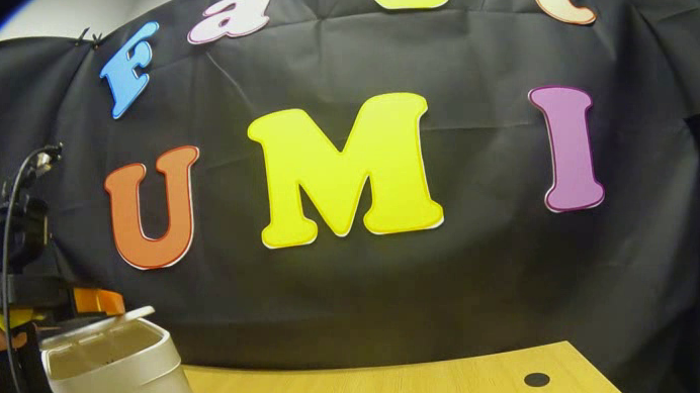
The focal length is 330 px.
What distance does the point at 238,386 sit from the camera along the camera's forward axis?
1.935 feet

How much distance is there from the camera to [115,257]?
2.355 feet

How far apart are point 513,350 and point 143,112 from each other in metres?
1.197

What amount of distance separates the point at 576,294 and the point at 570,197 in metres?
0.252

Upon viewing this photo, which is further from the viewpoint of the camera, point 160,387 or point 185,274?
point 185,274

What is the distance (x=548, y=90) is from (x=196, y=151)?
801 millimetres

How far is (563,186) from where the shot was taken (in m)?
0.565

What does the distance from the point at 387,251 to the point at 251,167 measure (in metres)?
0.351

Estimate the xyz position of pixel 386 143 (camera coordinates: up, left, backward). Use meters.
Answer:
(0.118, -0.069, -0.624)

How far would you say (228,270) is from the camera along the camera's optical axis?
663mm

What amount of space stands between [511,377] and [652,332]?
50.1 centimetres

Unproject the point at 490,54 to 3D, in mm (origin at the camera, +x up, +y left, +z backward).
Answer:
(389, -295, -623)

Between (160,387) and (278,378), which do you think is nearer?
(160,387)

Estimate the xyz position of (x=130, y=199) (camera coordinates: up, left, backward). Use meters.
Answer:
(0.030, 0.585, -0.725)

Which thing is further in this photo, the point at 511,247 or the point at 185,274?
the point at 185,274

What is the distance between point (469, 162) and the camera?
23.63 inches

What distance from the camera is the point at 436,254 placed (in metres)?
0.595

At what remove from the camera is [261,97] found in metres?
0.692

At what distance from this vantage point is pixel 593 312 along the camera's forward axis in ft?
1.810

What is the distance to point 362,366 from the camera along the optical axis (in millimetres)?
633

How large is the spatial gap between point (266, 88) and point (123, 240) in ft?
1.875
